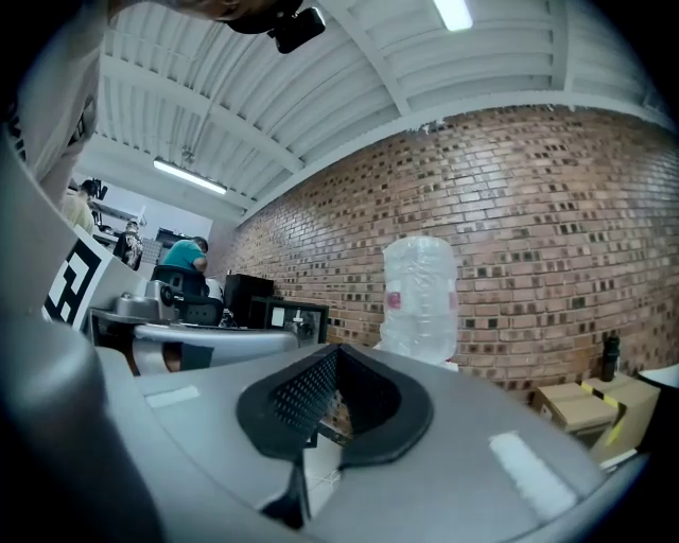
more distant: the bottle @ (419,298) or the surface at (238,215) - The surface at (238,215)
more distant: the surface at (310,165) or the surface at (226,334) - The surface at (310,165)
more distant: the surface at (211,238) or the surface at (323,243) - The surface at (211,238)
